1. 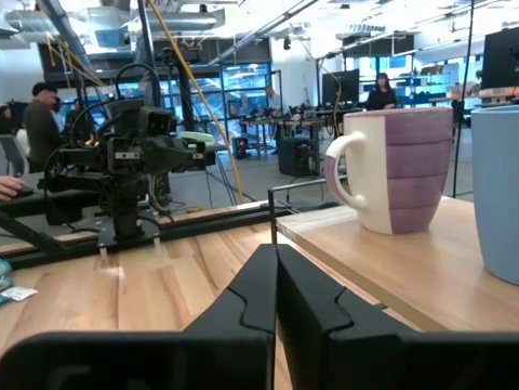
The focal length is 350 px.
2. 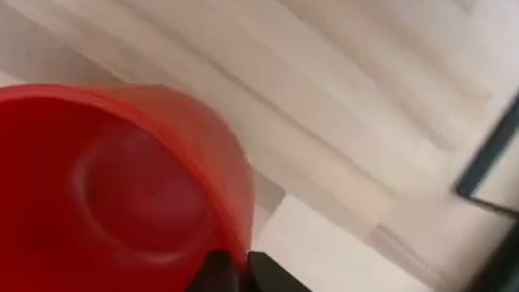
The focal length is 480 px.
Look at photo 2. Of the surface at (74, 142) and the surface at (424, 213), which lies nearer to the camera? surface at (74, 142)
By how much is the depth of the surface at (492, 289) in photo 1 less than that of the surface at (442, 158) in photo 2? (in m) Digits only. 0.05
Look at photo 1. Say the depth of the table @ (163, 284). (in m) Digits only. 0.56
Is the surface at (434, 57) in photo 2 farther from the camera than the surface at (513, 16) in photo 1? No.
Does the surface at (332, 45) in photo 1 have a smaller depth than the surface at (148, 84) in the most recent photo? No.
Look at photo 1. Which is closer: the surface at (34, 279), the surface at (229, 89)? surface at (34, 279)
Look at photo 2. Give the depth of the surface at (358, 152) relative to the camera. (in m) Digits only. 0.24
